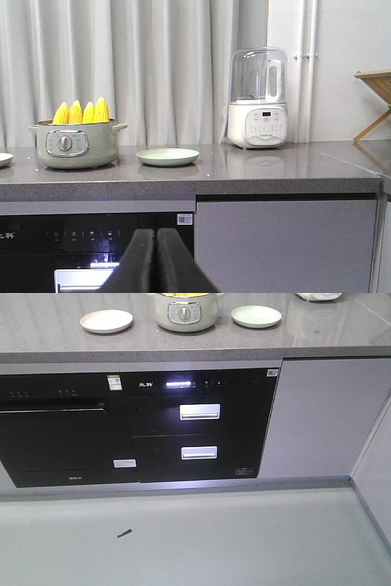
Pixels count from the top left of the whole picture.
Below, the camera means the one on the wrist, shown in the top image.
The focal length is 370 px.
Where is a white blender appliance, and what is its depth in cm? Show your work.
Location: (257, 101)
Endpoints: (255, 48), (255, 148)
Apparent size = 148 - 48 = 100 px
True size: about 35.5 cm
Distance from the camera = focal length * true size / apparent size = 370 * 35.5 / 100 = 131.3 cm
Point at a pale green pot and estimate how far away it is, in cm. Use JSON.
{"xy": [75, 144], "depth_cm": 100.8}
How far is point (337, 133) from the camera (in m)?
1.517
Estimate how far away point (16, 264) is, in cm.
98.5
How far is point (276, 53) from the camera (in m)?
1.308
